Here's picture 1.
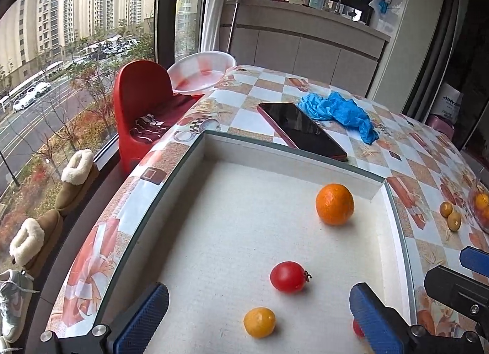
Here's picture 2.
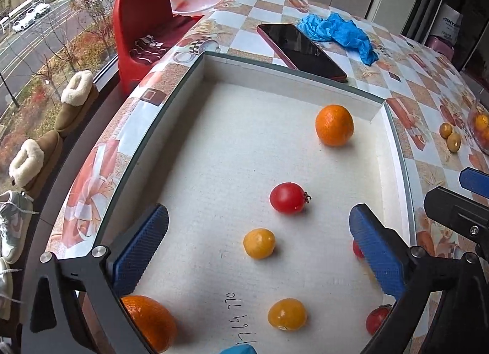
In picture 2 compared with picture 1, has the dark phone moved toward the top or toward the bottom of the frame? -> Toward the top
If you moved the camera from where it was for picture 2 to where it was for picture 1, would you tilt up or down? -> Up
